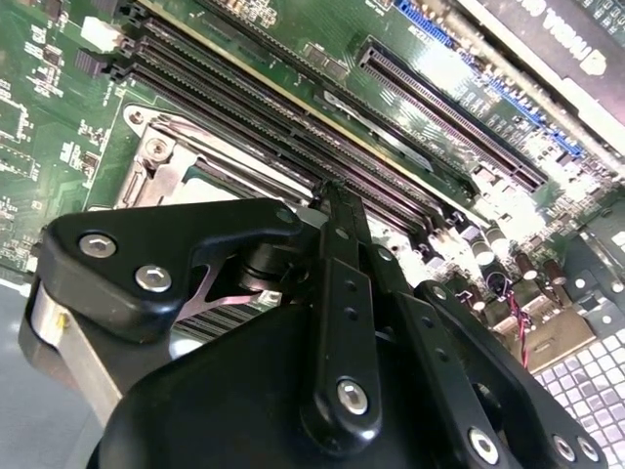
Depth estimate for pixel (531, 367), please.
(1) 89 millimetres
(2) 189 millimetres
Answer: (2) 189 millimetres
Depth to pixel (64, 219), please.
(1) 139 millimetres
(2) 75 millimetres
(3) 40 millimetres
Answer: (2) 75 millimetres
How far does the camera sit from pixel (171, 237)?
(1) 179 millimetres
(2) 86 millimetres
Answer: (2) 86 millimetres
For this image, determine the depth of pixel (155, 125).
(1) 272 millimetres
(2) 82 millimetres
(3) 149 millimetres
Answer: (3) 149 millimetres
Give me the range from the camera to pixel (346, 38).
(1) 76 millimetres
(2) 225 millimetres
(3) 131 millimetres
Answer: (3) 131 millimetres
What's the depth to pixel (496, 447)?
(1) 138 millimetres
(2) 67 millimetres
(3) 286 millimetres
Answer: (2) 67 millimetres
Find the distance between pixel (183, 191) and the camera.
(1) 104 millimetres
(2) 253 millimetres
(3) 162 millimetres
Answer: (3) 162 millimetres
